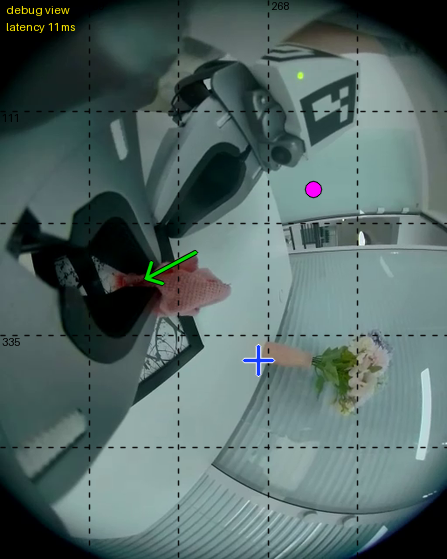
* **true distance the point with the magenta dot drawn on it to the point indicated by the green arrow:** 168 cm.
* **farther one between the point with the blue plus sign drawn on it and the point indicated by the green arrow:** The point with the blue plus sign drawn on it.
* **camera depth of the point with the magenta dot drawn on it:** 106 cm.
